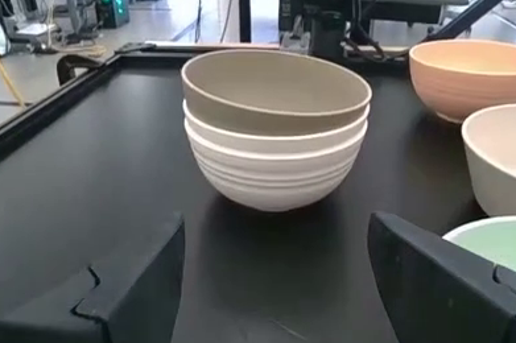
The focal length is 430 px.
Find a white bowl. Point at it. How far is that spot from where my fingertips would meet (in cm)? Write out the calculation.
Where the fingertips would meet: at (279, 234), depth: about 11.0 cm
White bowl: at (276, 182), depth: about 31.8 cm
Ahead = object depth - fingertip depth = 31.8 - 11.0 = 20.8 cm
Right of the fingertips: about 1.7 cm
Down from the fingertips: about -0.2 cm
Distance = sqrt(ahead^2 + right^2 + down^2) = sqrt(20.8^2 + 1.7^2 + (-0.2)^2) = 20.9 cm
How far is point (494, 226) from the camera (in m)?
0.242
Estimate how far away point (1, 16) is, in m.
4.592
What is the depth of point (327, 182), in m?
0.329
